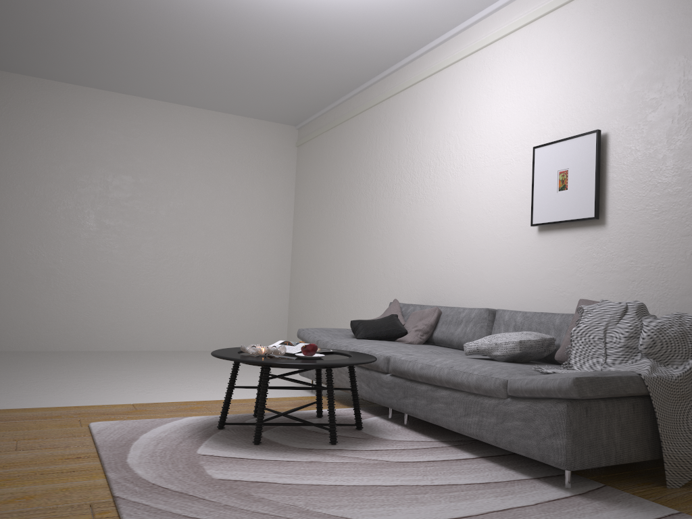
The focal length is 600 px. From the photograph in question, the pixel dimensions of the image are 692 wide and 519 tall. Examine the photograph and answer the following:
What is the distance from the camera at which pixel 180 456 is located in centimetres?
277

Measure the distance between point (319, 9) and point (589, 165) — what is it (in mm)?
2683

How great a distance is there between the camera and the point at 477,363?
325 cm

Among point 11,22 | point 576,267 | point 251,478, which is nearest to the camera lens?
point 251,478

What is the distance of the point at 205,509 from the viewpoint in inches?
83.3

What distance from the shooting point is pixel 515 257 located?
449cm

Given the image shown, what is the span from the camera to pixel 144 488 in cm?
231

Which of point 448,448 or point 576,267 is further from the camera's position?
point 576,267

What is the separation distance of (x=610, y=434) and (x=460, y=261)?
8.53 feet

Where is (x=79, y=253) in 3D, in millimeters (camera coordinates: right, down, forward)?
(-3510, -77, 7232)

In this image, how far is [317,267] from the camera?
771cm

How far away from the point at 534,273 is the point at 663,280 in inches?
40.2

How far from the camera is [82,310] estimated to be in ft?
23.7

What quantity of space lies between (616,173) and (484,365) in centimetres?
156

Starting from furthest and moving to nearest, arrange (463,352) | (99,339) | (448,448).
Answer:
(99,339)
(463,352)
(448,448)

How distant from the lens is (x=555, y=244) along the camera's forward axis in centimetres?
414

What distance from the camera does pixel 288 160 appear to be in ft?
28.1

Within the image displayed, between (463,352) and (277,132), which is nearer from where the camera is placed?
(463,352)

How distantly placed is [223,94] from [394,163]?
261 centimetres

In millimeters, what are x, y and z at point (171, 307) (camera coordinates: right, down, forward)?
(-2556, 607, 7730)

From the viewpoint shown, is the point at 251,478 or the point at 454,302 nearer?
the point at 251,478

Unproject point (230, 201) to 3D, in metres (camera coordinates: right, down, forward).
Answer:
(-1.90, -0.80, 8.14)

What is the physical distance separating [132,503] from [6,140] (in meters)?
6.24
